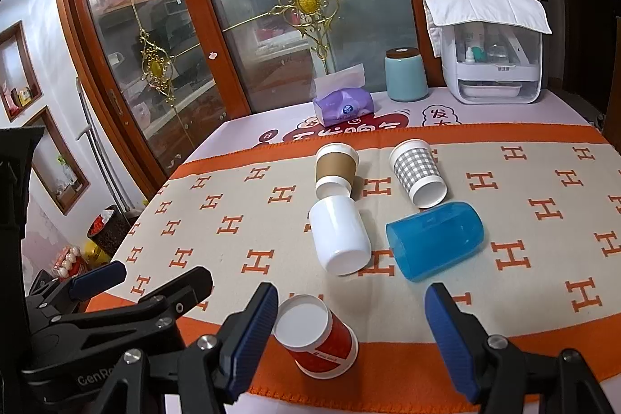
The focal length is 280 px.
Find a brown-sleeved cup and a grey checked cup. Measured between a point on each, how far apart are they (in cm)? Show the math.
Brown-sleeved cup: pixel (336, 170), depth ≈ 41.2 cm
Grey checked cup: pixel (418, 173), depth ≈ 36.6 cm
Gap in the image plane ≈ 11.5 cm
Depth gap = 41.2 − 36.6 = 4.6 cm
Straight-line distance = √(gap in the image plane² + depth gap²) = √(11.5² + 4.6²) = 12.4 cm
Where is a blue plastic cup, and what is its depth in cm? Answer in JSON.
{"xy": [434, 240], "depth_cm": 28.3}
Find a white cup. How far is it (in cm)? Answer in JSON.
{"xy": [339, 234], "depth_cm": 31.9}
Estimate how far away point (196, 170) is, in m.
0.657
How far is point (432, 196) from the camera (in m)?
0.380
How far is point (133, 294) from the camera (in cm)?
37.8
